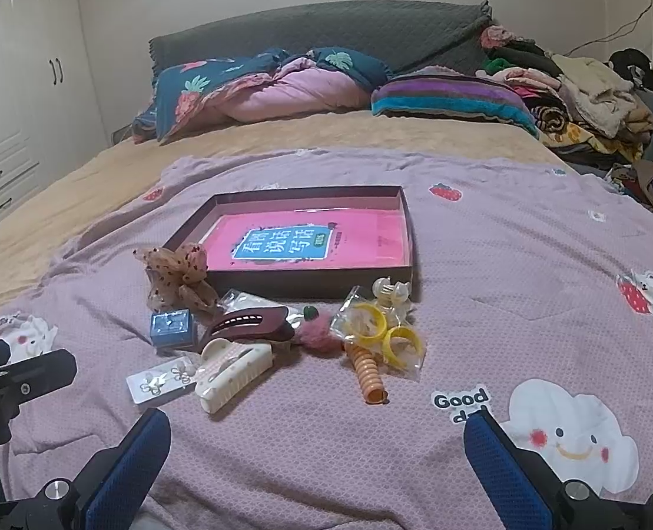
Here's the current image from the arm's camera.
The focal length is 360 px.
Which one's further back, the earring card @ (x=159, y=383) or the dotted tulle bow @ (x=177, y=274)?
the dotted tulle bow
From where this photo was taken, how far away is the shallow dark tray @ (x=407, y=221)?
446 millimeters
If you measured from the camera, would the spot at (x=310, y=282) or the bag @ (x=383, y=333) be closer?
the bag @ (x=383, y=333)
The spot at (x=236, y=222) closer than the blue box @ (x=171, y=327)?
no
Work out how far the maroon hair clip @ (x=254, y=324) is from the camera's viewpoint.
312 millimeters
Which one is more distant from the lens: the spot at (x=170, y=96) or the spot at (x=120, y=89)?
the spot at (x=120, y=89)
